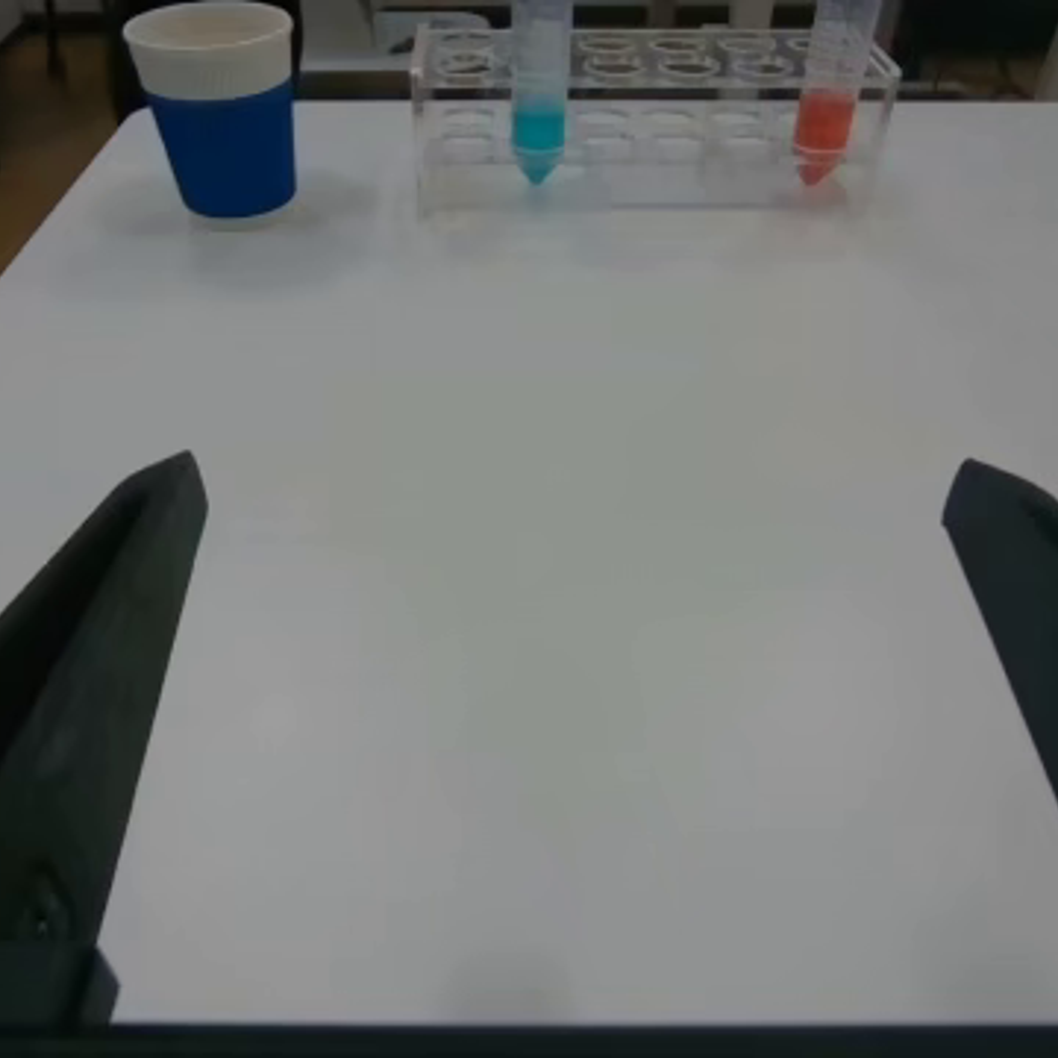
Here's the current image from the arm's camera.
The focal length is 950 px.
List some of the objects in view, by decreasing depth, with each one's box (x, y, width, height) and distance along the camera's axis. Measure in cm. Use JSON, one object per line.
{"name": "clear test tube rack", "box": [411, 26, 491, 189], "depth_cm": 54.2}
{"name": "plastic centrifuge tube", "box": [508, 0, 65, 185], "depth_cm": 45.4}
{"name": "plastic centrifuge tube", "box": [794, 0, 85, 185], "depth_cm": 45.4}
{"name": "blue paper cup", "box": [123, 3, 174, 220], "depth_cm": 42.7}

